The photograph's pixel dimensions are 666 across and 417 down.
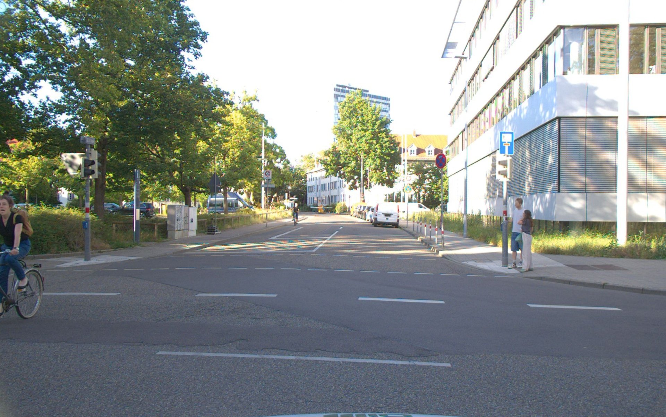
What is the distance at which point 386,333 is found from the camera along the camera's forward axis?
6.96 meters

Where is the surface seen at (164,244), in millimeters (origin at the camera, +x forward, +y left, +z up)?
(23127, 7172, -1560)

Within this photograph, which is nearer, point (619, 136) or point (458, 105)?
point (619, 136)

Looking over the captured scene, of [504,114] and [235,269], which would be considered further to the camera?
[504,114]

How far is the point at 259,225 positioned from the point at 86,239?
22910 millimetres

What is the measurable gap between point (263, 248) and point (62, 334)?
582 inches

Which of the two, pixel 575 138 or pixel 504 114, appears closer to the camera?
pixel 575 138

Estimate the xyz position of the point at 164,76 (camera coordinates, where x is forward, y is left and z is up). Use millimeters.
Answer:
(23027, 7169, 5041)

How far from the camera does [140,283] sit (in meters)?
11.8

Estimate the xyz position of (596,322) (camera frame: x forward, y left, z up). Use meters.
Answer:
(7.86, -3.62, -1.57)

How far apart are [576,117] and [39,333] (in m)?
22.7

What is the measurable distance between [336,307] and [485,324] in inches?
90.1

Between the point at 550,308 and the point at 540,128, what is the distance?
2045 cm

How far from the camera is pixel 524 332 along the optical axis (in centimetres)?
711

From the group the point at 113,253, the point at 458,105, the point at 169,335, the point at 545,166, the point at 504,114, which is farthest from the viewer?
the point at 458,105

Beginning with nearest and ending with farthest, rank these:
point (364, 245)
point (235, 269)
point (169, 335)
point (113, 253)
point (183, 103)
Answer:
point (169, 335) → point (235, 269) → point (113, 253) → point (364, 245) → point (183, 103)

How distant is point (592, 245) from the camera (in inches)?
731

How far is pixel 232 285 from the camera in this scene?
11.1m

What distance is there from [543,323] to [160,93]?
1981 cm

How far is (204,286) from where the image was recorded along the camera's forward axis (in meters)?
11.2

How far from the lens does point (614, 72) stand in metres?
24.1

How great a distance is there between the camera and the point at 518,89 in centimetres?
3251

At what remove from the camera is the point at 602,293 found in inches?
433
